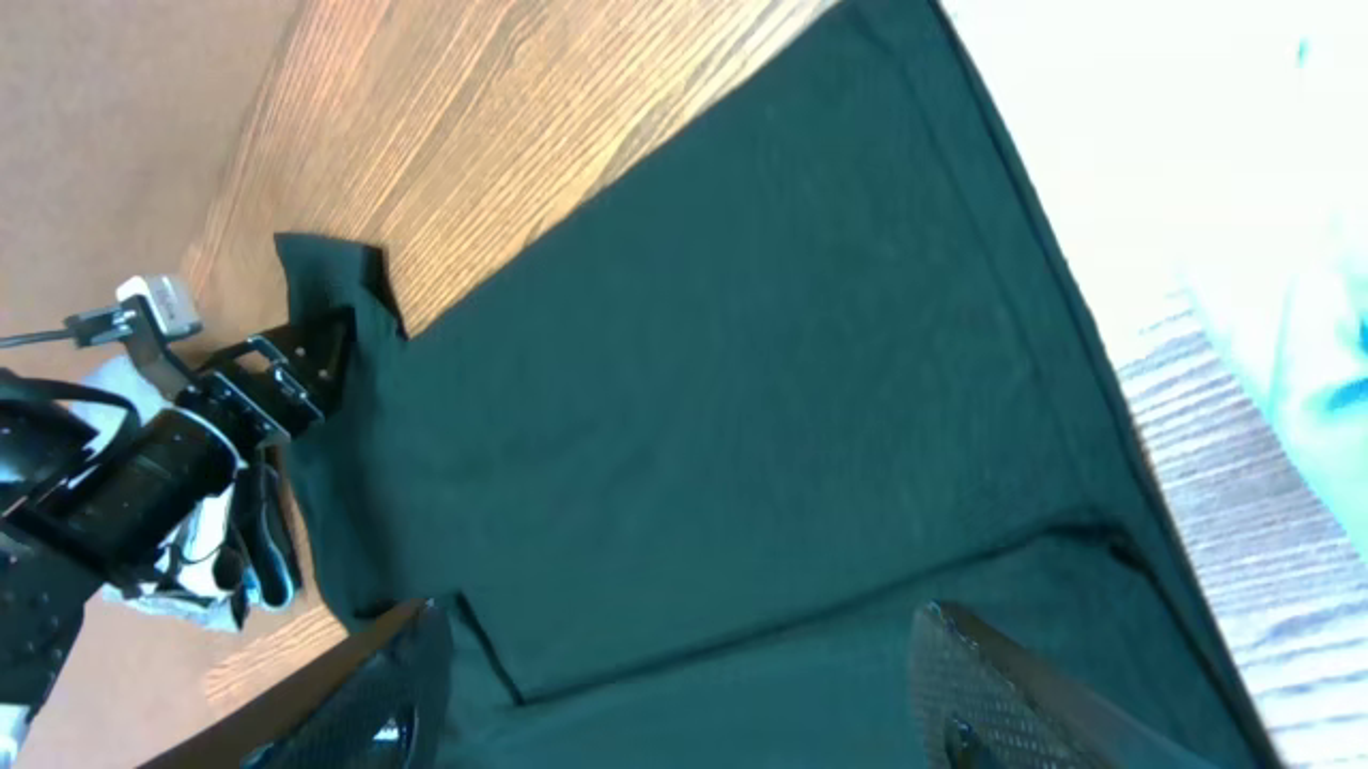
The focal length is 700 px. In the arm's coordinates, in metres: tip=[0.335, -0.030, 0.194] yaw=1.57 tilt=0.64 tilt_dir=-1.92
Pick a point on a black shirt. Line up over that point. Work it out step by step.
Black shirt: at (747, 366)
Spot straight below the gripper: (992, 379)
Offset right in the image ≈ -0.106 m
Offset up in the image ≈ -0.009 m
Image right, in the arm's axes = (cos(yaw), sin(yaw)) = (cos(1.57), sin(1.57)) = (0.001, 1.000)
Image up, in the arm's axes = (-sin(yaw), cos(yaw)) = (-1.000, 0.001)
Move = offset right · image right + offset up · image up = -0.106 · (0.001, 1.000) + (-0.009) · (-1.000, 0.001) = (0.009, -0.106) m
New position = tip + move = (0.335, -0.030) + (0.009, -0.106) = (0.344, -0.136) m
Distance to move = √(0.009² + (-0.106)²) = 0.106 m
Lined up to begin with (within 0.02 m)? 0.106 ≥ 0.02, so no
